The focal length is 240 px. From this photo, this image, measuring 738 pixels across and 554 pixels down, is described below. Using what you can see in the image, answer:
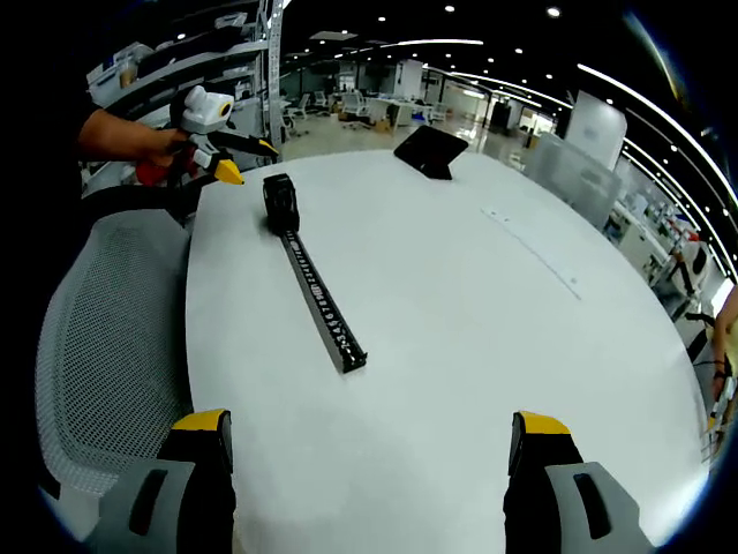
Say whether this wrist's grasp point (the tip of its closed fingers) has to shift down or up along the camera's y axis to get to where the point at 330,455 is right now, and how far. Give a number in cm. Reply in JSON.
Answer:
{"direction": "down", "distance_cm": 7.3}

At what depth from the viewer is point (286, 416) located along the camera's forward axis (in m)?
0.190

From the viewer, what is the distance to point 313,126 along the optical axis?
3.581 m

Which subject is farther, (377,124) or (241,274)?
(377,124)

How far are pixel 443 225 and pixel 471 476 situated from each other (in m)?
0.375

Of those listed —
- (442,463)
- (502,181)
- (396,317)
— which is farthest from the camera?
(502,181)

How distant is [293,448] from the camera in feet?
0.560

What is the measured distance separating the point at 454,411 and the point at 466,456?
47mm

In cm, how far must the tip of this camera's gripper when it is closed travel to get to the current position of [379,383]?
9.7

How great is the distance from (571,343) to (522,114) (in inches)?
246.49

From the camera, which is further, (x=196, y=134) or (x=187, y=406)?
(x=196, y=134)

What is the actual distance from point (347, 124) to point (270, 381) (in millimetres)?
4839

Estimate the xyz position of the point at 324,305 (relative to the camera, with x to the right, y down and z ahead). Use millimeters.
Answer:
(-52, 12, 265)

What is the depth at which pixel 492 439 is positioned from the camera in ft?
0.602

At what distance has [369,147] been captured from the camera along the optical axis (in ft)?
9.098

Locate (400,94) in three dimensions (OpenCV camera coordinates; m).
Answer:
(0.649, -4.548, 4.146)

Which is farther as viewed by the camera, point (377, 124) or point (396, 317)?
point (377, 124)

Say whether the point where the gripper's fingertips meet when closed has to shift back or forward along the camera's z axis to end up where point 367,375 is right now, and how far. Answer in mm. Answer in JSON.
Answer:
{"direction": "forward", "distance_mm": 98}

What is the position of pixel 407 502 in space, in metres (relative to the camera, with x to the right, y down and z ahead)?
(0.029, 0.173, 0.147)

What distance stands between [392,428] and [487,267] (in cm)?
26.8

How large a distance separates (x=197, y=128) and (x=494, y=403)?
1.692 ft

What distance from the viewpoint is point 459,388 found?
0.220m

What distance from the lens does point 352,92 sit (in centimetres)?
347.3

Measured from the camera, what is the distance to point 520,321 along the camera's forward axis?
0.278 meters

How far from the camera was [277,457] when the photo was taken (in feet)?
0.533

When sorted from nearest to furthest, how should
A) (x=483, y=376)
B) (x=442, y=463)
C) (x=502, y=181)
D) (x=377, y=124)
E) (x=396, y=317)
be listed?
1. (x=442, y=463)
2. (x=483, y=376)
3. (x=396, y=317)
4. (x=502, y=181)
5. (x=377, y=124)

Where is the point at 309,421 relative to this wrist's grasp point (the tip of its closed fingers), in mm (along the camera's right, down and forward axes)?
(-59, 50, 64)
